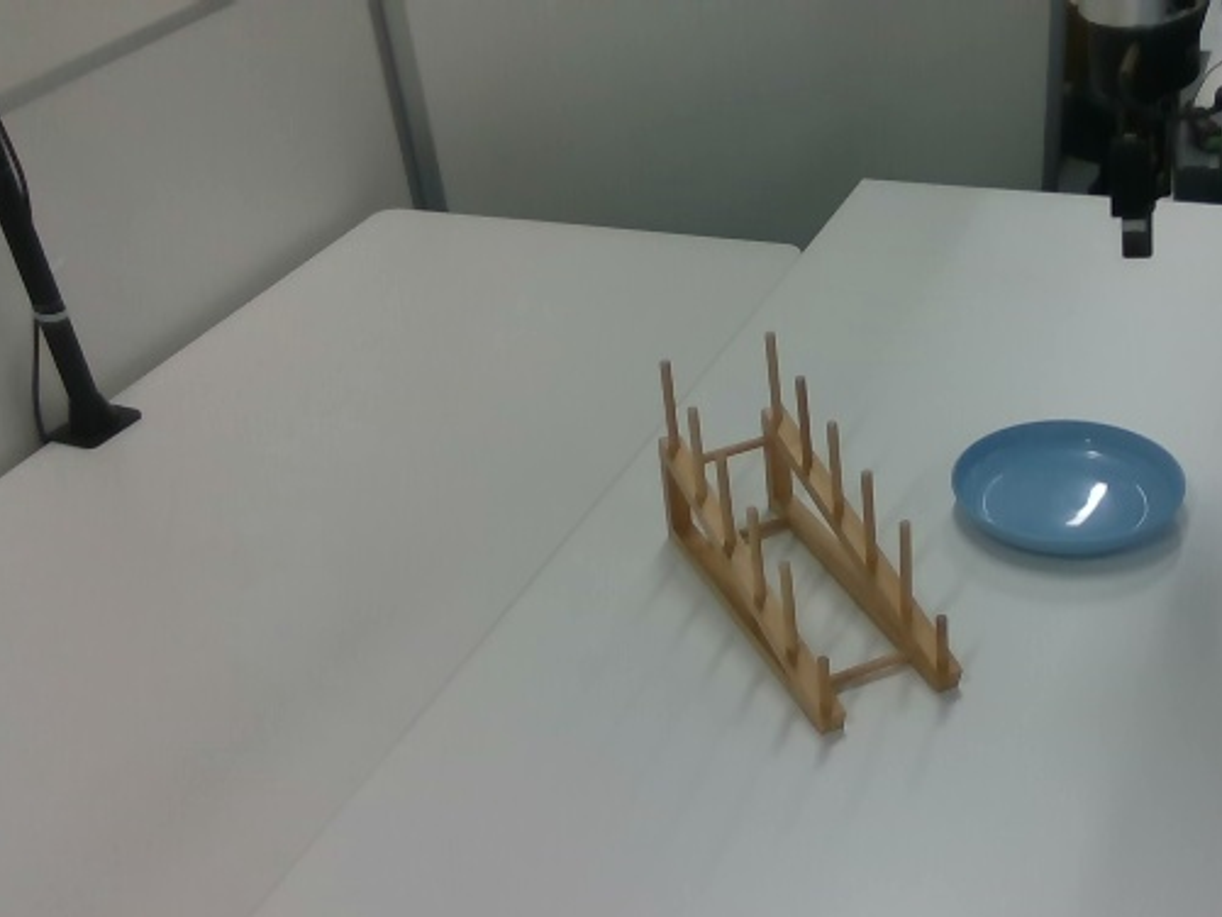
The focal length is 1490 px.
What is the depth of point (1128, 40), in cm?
102.0
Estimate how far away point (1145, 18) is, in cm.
99.7
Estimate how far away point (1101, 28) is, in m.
1.044
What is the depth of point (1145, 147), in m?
1.030
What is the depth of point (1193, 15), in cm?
103.0
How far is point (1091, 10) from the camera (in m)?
1.015
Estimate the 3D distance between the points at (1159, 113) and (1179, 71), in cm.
4.5
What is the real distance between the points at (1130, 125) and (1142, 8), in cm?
8.7
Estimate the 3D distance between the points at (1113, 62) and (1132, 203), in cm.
9.7
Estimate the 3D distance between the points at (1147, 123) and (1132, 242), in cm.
8.7
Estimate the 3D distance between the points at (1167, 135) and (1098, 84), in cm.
6.2
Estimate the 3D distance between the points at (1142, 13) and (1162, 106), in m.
0.101
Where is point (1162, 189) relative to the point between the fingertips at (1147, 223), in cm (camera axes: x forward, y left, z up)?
2.4, -1.8, 3.3
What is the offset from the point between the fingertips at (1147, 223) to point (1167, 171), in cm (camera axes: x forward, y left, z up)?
1.3, -1.8, 4.3
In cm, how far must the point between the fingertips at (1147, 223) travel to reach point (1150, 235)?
5.3
